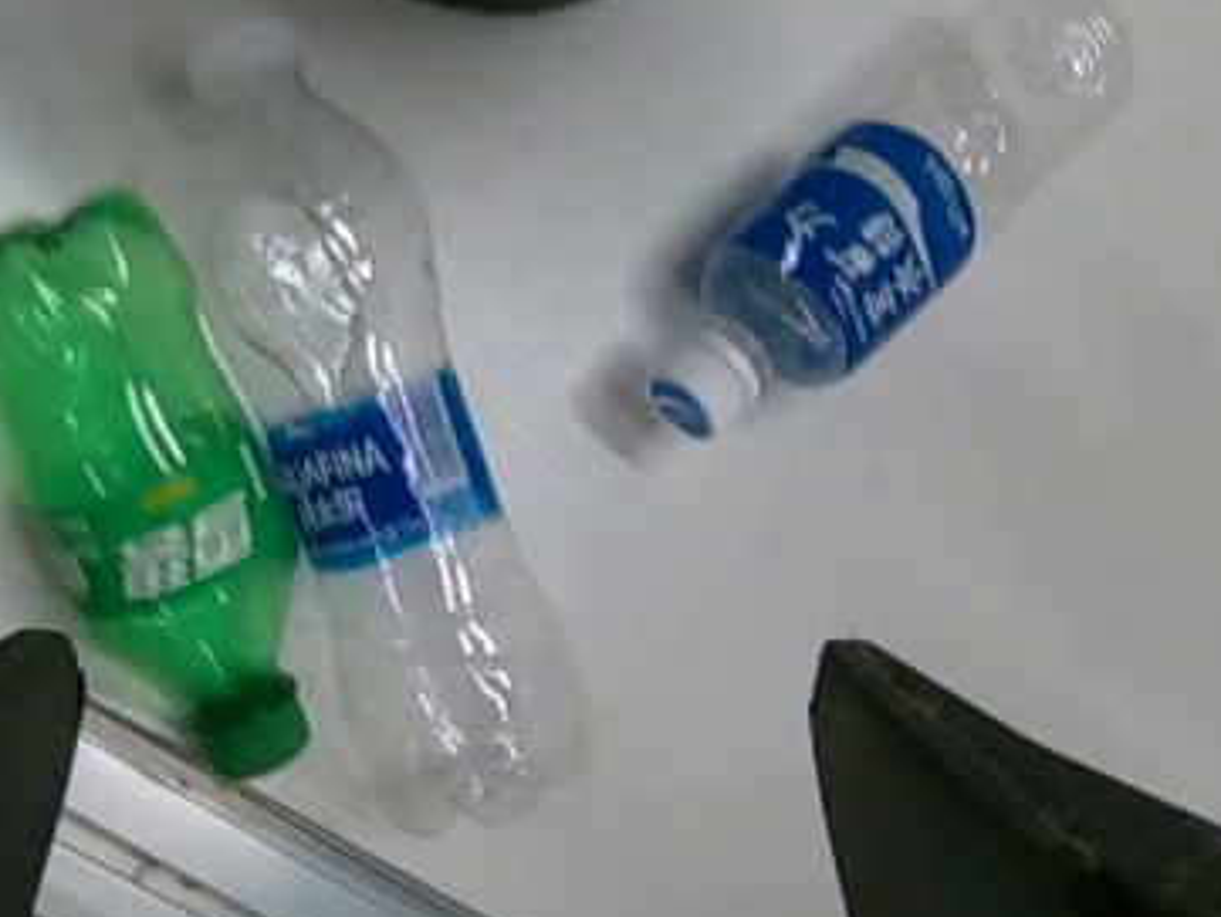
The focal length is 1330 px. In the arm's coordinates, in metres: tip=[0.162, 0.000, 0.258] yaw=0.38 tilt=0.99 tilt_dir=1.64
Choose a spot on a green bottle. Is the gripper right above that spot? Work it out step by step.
Green bottle: at (72, 316)
Going straight down, the gripper lands at: (122, 609)
Error right in the image: about -0.015 m
Error up in the image: about 0.071 m
Image right, in the arm's axes = (cos(yaw), sin(yaw)) = (cos(0.38), sin(0.38)) = (0.929, 0.371)
Image up, in the arm's axes = (-sin(yaw), cos(yaw)) = (-0.371, 0.929)
Move = error right * image right + error up * image up = -0.015 * (0.929, 0.371) + 0.071 * (-0.371, 0.929) = (-0.040, 0.060) m
Goal = tip + move = (0.162, 0.000) + (-0.040, 0.060) = (0.122, 0.060) m
Distance to move = sqrt((-0.040)^2 + 0.060^2) = 0.072 m
Lined up (within 0.02 m)? 0.072 >= 0.02, so no
